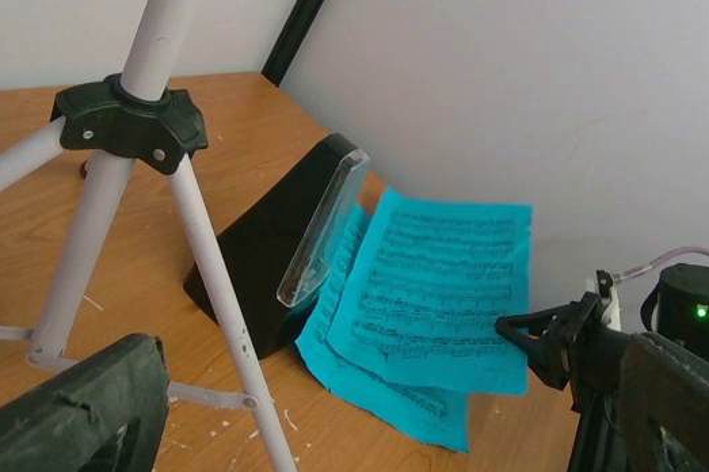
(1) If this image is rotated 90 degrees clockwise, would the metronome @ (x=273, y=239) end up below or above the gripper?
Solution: Above
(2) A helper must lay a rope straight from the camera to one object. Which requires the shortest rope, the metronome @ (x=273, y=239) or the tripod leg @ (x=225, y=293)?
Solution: The tripod leg
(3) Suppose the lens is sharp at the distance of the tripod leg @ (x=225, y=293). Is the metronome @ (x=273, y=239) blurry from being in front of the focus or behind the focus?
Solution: Behind the focus
